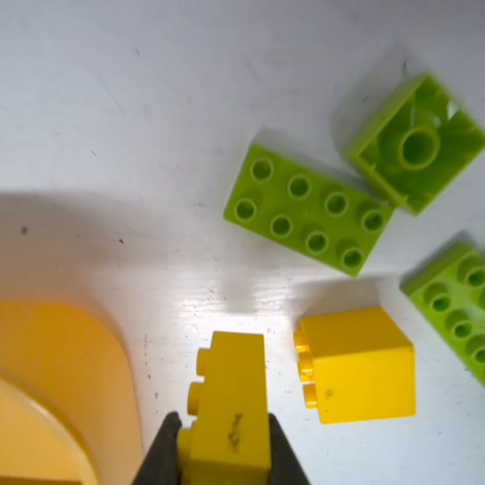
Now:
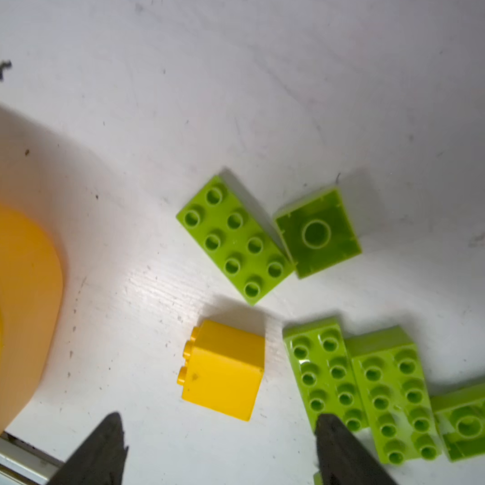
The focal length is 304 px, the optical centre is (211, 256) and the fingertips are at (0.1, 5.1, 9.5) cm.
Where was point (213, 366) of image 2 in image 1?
[348, 371]
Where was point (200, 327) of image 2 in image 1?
[302, 330]
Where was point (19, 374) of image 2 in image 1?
[122, 469]
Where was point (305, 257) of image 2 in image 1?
[411, 184]
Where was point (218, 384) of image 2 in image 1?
[363, 388]
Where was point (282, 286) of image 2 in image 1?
[384, 235]
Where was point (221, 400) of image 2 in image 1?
[373, 406]
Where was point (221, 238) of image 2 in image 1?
[290, 215]
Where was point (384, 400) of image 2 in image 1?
out of view
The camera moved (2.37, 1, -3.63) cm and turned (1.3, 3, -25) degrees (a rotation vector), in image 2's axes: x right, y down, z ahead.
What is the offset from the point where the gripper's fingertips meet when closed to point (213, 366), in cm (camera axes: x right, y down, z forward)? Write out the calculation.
Match in image 1: (348, 371)
Lens distortion: small
Without the rotation = (348, 371) rotated by (-1.3, -3, 25) degrees = (269, 420)
Shift in x = 269 - 213 = 56 px
Pixels from centre = 269 - 211 = 58 px
Depth = (focal length * move right - pixels from centre * move ahead) / shift = (304 * 2.37 - 58 * (-3.63)) / 56 = (720.48 - (-210.54)) / 56 = 931.02 / 56 = 16.6 cm
Right of the camera: about 0.1 cm
Down from the camera: about 5.6 cm
From the fingertips = (right, down, depth) - fingertips = (0.1, 5.6, 16.6) - (0.1, 5.1, 9.5) = (0.0, 0.5, 7.1) cm
Between the fingers? no
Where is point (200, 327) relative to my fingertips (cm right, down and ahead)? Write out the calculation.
Match in image 1: (302, 330)
Lens distortion: small
Without the rotation = (302, 330) rotated by (-1.3, -3, 25) degrees = (245, 364)
Shift in x = 245 - 200 = 45 px
Pixels from centre = 245 - 211 = 34 px
Depth = (focal length * move right - pixels from centre * move ahead) / shift = (304 * 2.37 - 34 * (-3.63)) / 45 = (720.48 - (-123.42)) / 45 = 843.9 / 45 = 18.8 cm
Right of the camera: about -0.7 cm
Down from the camera: about 4.1 cm
From the fingertips = (right, down, depth) - fingertips = (-0.7, 4.1, 18.8) - (0.1, 5.1, 9.5) = (-0.8, -1.0, 9.3) cm
Between the fingers? no
